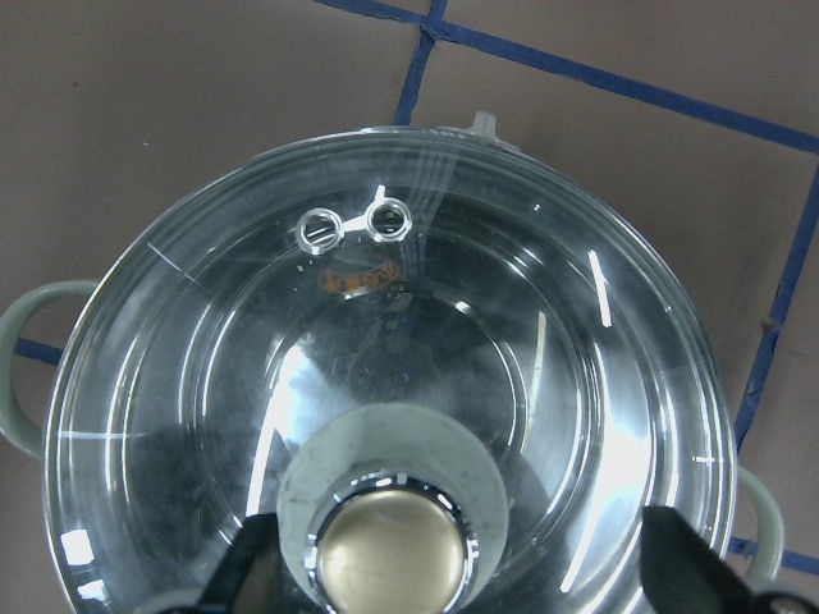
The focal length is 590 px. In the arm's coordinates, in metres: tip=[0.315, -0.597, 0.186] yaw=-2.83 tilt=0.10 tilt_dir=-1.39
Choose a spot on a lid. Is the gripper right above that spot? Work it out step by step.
Lid: at (393, 216)
Spot straight below the gripper: (457, 525)
Error right in the picture: about -0.018 m
Error up in the picture: about 0.092 m
Picture right, in the arm's axes = (cos(yaw), sin(yaw)) = (cos(-2.83), sin(-2.83)) = (-0.952, -0.307)
Picture up, in the arm's axes = (-sin(yaw), cos(yaw)) = (0.307, -0.952)
Move = error right * picture right + error up * picture up = -0.018 * (-0.952, -0.307) + 0.092 * (0.307, -0.952) = (0.045, -0.082) m
New position = tip + move = (0.315, -0.597) + (0.045, -0.082) = (0.360, -0.679) m
Length of the move = sqrt(0.045^2 + (-0.082)^2) = 0.094 m
Lined up (within 0.02 m)? 0.094 >= 0.02, so no
